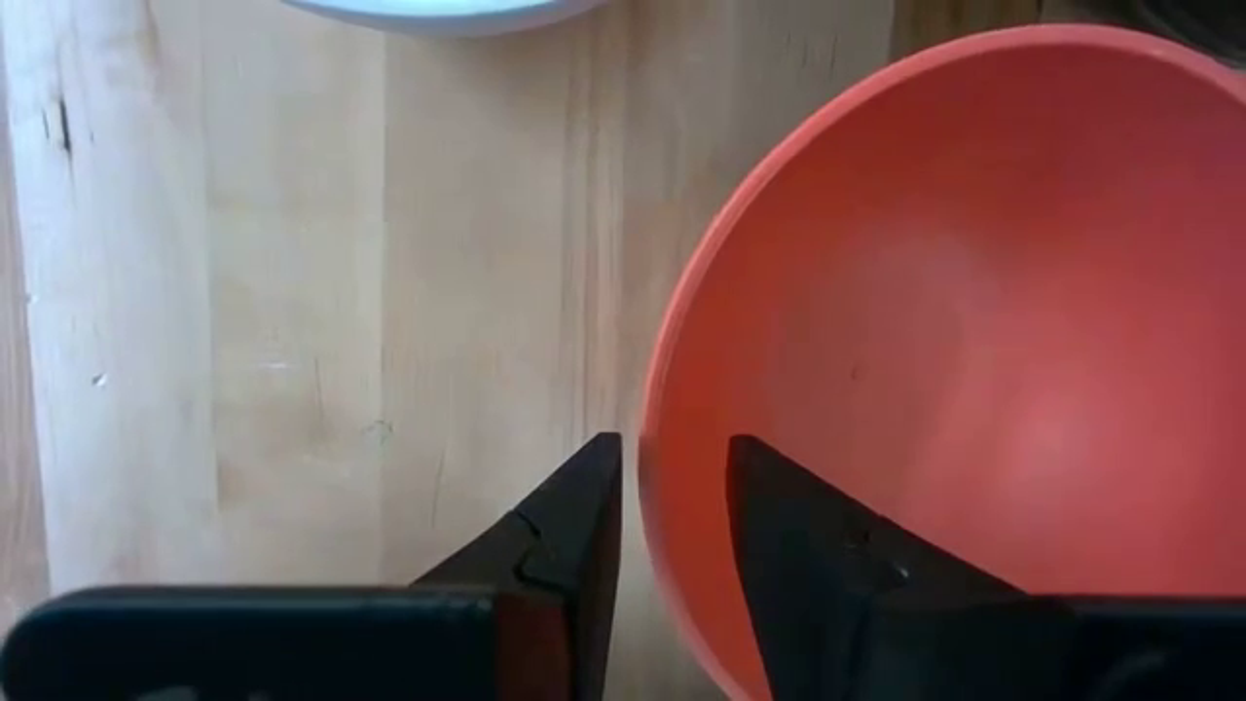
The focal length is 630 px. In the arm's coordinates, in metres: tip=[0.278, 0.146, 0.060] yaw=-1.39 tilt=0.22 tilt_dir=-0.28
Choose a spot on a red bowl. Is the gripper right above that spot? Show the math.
Red bowl: at (958, 312)
Going straight down, the gripper lands at: (637, 380)
Offset right in the image ≈ 0.077 m
Offset up in the image ≈ 0.022 m
Image right, in the arm's axes = (cos(yaw), sin(yaw)) = (cos(-1.39), sin(-1.39)) = (0.180, -0.984)
Image up, in the arm's axes = (-sin(yaw), cos(yaw)) = (0.984, 0.180)
Move = offset right × image right + offset up × image up = 0.077 × (0.180, -0.984) + 0.022 × (0.984, 0.180) = (0.036, -0.072) m
Target = tip + move = (0.278, 0.146) + (0.036, -0.072) = (0.314, 0.074) m
Length of the move = √(0.036² + (-0.072)²) = 0.080 m
Lined up (within 0.02 m)? 0.080 ≥ 0.02, so no
